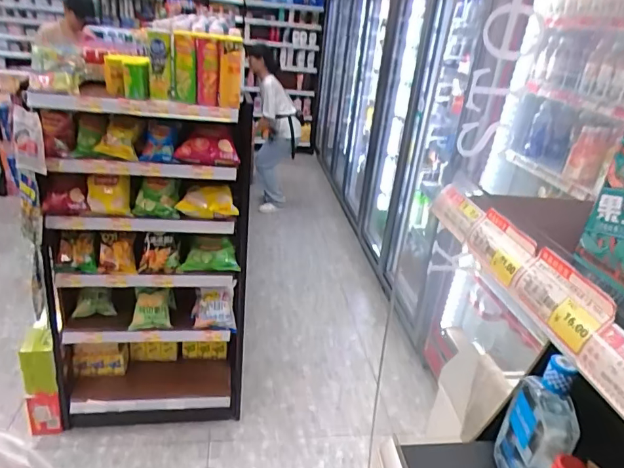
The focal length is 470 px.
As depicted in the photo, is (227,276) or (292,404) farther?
(292,404)

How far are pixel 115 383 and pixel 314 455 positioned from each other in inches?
37.18

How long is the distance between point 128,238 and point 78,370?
0.756 meters

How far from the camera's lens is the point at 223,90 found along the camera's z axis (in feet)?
5.296

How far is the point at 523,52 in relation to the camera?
208.2 cm

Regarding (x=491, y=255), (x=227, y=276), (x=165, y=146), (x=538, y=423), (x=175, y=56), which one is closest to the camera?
(x=491, y=255)

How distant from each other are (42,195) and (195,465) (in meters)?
1.240

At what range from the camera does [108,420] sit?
1.988 metres

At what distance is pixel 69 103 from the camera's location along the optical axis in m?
1.517

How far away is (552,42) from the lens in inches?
72.72

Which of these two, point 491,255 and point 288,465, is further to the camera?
point 288,465

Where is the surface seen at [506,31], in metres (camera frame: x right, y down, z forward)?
(0.969, -1.008, 2.321)

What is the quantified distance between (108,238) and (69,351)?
68.1 centimetres

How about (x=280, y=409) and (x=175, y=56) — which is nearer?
(x=175, y=56)

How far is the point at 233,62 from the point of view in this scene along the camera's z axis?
1.527m

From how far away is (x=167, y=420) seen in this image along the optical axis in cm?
208.5

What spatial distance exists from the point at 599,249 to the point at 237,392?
202.7 cm

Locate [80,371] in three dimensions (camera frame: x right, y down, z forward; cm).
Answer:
(-102.7, 61.3, 206.8)

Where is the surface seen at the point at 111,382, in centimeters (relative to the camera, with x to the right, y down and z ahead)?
(-90.0, 66.5, 208.6)

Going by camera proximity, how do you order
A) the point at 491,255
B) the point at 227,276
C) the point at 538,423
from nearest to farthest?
the point at 491,255 → the point at 538,423 → the point at 227,276

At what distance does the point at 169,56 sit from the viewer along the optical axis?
1494 mm

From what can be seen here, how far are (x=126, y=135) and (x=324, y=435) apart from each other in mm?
1534

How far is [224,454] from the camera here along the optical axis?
2014 millimetres
